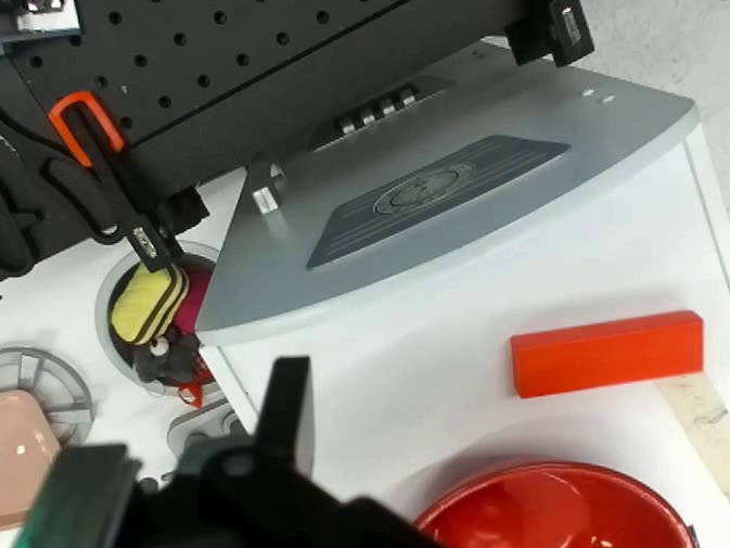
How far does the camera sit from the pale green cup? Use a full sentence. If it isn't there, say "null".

null

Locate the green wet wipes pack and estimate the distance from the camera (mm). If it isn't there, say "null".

null

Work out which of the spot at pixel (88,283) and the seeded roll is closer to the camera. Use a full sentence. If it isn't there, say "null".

null

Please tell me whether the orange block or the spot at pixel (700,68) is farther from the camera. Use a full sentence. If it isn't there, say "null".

Of the orange block and the spot at pixel (700,68), the camera is farther from the spot at pixel (700,68).

